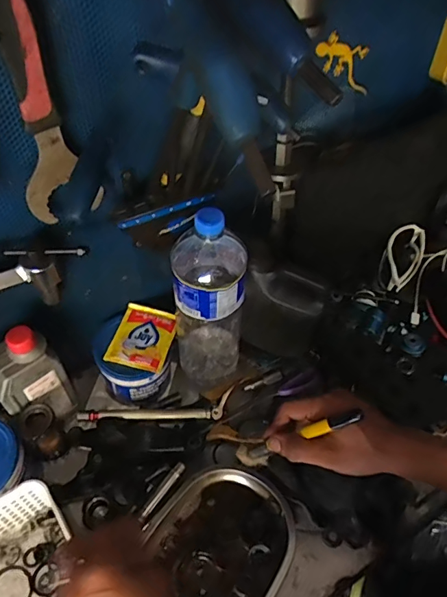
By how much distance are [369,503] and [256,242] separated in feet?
1.127

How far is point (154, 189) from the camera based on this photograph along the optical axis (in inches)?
18.63

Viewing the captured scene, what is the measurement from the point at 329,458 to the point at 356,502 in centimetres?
13.8

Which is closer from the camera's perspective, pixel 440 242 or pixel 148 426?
pixel 148 426

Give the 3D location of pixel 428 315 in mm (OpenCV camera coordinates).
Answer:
(314, 26, 687)

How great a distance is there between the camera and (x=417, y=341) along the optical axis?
640mm

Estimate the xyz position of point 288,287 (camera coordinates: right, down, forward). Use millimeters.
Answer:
(83, -14, 570)

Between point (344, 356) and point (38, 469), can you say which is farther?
point (344, 356)

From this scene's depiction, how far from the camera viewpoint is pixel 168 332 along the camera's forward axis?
627mm

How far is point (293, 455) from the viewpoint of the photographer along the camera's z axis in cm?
45.1

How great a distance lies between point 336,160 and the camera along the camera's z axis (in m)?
0.599

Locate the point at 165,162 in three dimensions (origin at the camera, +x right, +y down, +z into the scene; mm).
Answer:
(-58, -135, 447)

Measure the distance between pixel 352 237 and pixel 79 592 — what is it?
575 mm

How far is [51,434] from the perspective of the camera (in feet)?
1.926

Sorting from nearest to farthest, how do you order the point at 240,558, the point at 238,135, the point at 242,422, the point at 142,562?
the point at 238,135 < the point at 142,562 < the point at 240,558 < the point at 242,422

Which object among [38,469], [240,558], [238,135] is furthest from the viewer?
[38,469]

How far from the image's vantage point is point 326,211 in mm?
675

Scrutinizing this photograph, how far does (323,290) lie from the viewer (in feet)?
1.815

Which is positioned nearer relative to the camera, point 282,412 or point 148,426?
point 282,412

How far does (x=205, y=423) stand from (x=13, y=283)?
0.316 meters

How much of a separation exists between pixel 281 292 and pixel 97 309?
256 mm

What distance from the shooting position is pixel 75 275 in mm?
560

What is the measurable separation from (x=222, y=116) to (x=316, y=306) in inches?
13.70
